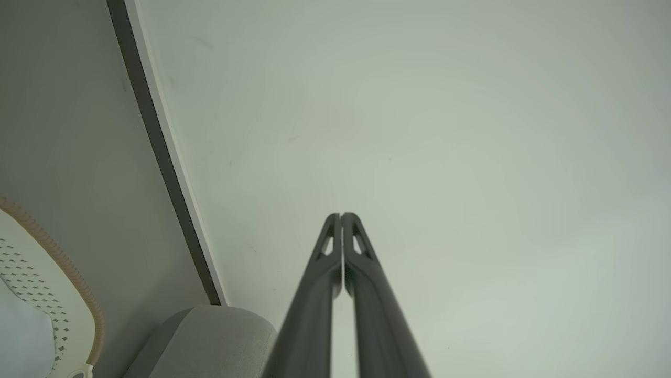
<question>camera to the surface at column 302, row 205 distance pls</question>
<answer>That's 28.0 in.</answer>
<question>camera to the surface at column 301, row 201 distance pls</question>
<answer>That's 27.7 in.</answer>
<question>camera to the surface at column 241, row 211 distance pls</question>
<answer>That's 28.6 in.</answer>
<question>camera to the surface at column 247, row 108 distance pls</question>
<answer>That's 23.0 in.</answer>
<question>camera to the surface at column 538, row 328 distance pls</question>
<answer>That's 36.4 in.</answer>
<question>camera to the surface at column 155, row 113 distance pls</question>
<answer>That's 23.1 in.</answer>
